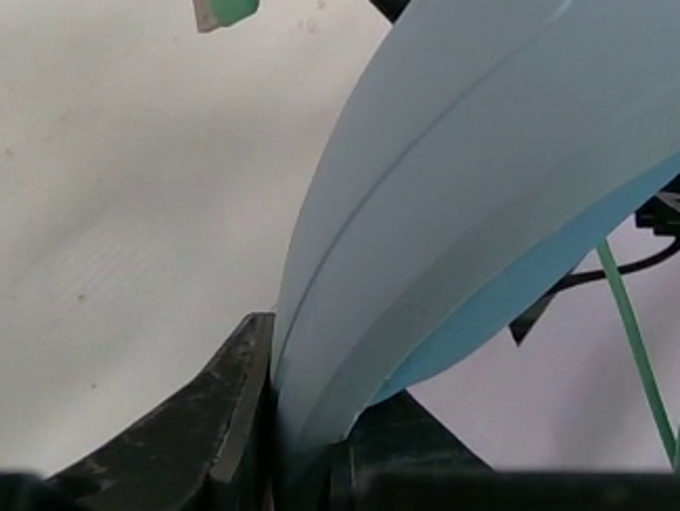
Q: Tell me how far into the scene pixel x=258, y=241 sits, measured from the camera. Give it in inches. Leave out the unit.
A: 16.2
Q: Compute the depth of pixel x=655, y=26 in camera coordinates. Give it in inches. Leave out the unit.
A: 2.7
Q: Give the depth of pixel x=469, y=124 relative to the camera. Give it in inches. Leave out the unit.
A: 3.2
Q: Find the depth of pixel x=434, y=235. Give it in inches. Leave out the unit.
A: 3.2
Q: Are the camera and pixel x=511, y=124 separated by more than 5 inches? Yes or no?
A: no
Q: Depth reading at pixel x=157, y=68 (inches)? Leave out the unit.
A: 14.7
